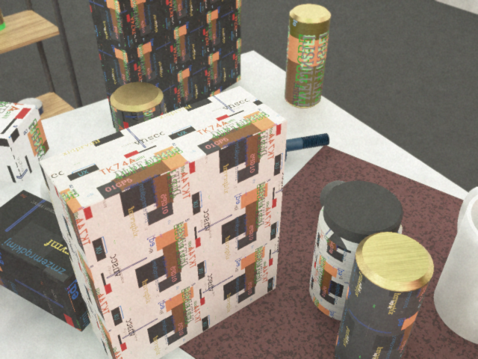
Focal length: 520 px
which one is more distant the box located at <172, 221> or the surface at <202, 328>
Answer in a sentence.
Out of the box located at <172, 221> and the surface at <202, 328>, the one further from the camera is the surface at <202, 328>.
The jar located at <343, 235> further away than the can located at <306, 54>?
no
Determine whether the surface at <400, 102> is positioned at a distance of less than 100 centimeters from the camera.
no
